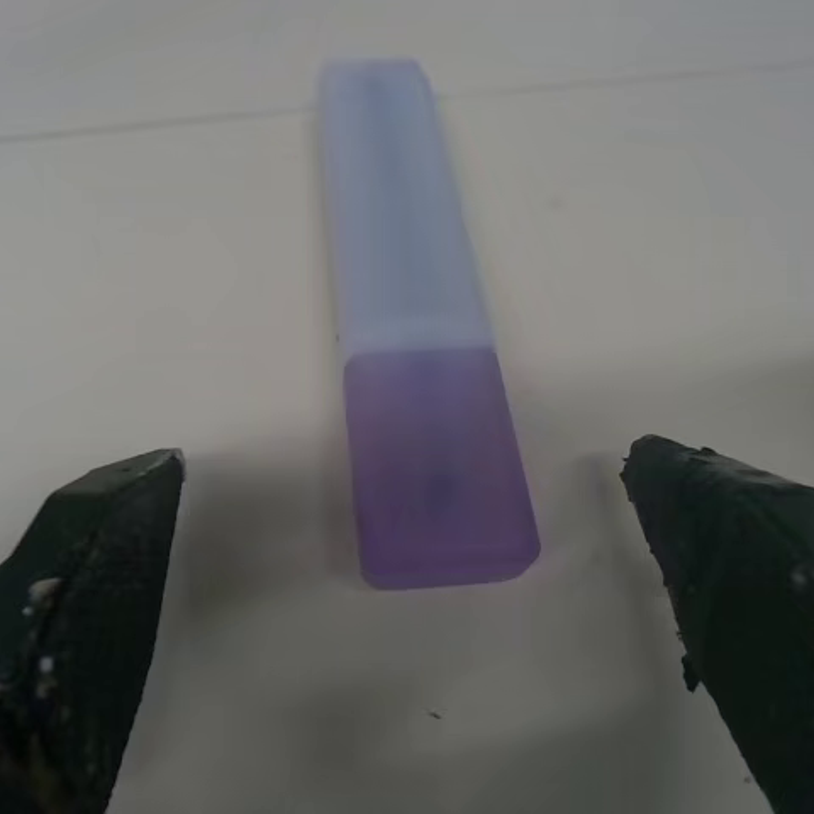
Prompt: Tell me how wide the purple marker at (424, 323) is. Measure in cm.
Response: 2.7 cm

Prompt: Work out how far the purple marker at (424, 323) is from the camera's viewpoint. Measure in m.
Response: 0.119 m

